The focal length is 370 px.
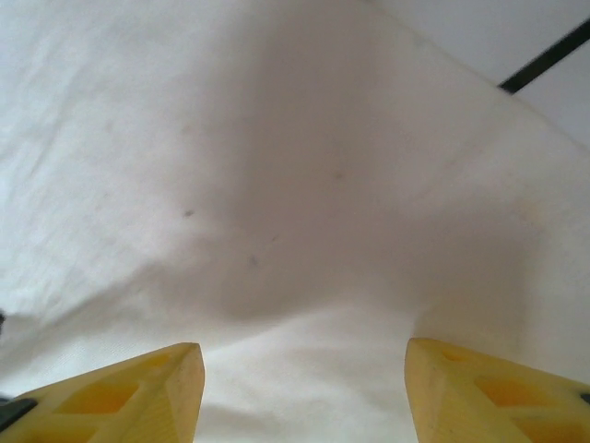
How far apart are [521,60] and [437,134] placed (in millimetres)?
25

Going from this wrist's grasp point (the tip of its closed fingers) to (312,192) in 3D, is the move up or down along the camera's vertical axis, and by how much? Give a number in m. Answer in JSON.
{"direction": "up", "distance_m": 0.044}

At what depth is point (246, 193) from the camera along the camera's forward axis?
0.394 feet

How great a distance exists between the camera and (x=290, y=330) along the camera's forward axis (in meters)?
0.119

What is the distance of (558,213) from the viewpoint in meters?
0.087

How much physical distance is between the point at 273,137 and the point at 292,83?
1.7 centimetres

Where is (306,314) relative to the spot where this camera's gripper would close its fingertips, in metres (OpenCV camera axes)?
(0.002, -0.006, 0.023)

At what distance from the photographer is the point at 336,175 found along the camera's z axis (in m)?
0.108

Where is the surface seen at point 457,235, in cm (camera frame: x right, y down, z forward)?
(4.3, 0.3, 9.6)

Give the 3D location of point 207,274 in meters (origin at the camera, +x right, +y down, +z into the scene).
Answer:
(-0.031, 0.017, 0.130)

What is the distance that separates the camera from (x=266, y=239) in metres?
0.119

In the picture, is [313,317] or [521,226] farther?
[313,317]

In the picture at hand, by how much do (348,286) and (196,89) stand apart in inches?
3.26

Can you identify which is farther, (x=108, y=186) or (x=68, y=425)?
(x=108, y=186)

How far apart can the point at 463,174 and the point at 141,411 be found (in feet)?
0.292

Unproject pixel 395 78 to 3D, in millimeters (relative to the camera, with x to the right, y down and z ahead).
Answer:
(27, -40, 98)

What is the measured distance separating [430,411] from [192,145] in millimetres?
106

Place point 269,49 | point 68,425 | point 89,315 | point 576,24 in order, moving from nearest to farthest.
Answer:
1. point 68,425
2. point 576,24
3. point 269,49
4. point 89,315

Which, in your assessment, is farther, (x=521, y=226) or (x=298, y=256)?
(x=298, y=256)

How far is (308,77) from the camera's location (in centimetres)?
10.8

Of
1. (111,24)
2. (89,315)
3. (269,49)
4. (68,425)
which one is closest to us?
(68,425)

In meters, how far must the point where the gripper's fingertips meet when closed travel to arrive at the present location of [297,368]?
0.029

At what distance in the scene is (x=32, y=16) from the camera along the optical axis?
0.153m

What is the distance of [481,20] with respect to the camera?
0.089m

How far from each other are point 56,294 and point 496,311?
0.177 meters

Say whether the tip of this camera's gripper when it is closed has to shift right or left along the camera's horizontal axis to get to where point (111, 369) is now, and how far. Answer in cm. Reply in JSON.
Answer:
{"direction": "left", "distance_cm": 4.0}

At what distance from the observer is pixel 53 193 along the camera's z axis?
15.9 centimetres
